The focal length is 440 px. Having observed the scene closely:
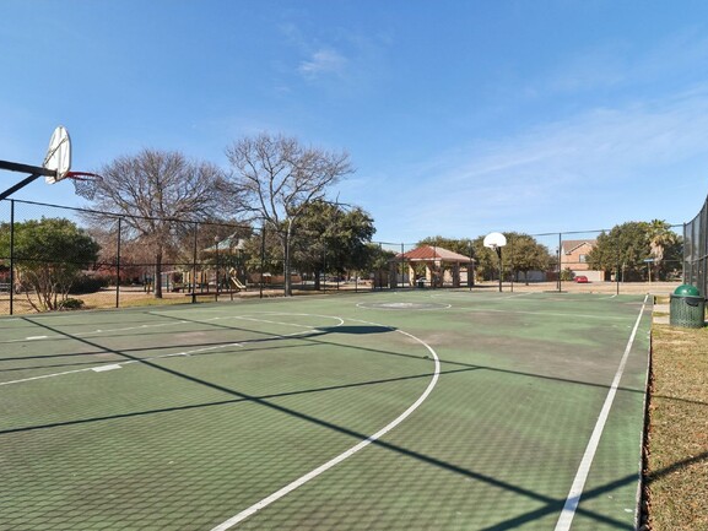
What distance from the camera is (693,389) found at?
20.0ft

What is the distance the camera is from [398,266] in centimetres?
5334

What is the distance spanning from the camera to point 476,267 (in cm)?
7314

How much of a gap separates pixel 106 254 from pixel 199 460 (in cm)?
3021

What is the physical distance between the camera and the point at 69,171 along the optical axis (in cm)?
890

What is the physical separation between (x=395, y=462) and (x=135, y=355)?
679 centimetres

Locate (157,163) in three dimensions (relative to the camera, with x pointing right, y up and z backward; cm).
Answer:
(-1389, 720, -3080)

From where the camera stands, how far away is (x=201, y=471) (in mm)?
3638

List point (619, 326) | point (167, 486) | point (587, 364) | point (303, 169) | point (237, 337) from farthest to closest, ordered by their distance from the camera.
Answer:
point (303, 169)
point (619, 326)
point (237, 337)
point (587, 364)
point (167, 486)

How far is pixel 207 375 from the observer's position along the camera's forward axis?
22.9 ft

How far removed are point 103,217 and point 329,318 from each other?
20087mm

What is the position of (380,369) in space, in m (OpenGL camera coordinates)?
(0.46, -1.76, -7.40)

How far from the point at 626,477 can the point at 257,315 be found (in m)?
14.0

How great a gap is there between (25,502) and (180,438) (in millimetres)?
1386

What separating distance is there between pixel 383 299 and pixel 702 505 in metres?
22.1

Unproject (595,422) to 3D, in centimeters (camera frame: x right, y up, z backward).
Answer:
(267, -174, -486)

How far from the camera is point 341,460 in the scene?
3850 mm

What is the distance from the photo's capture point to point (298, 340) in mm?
10549

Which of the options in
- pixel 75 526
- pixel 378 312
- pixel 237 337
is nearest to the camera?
pixel 75 526

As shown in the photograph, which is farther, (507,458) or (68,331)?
(68,331)

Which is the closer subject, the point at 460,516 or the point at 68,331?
the point at 460,516

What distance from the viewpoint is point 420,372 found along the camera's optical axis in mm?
7194
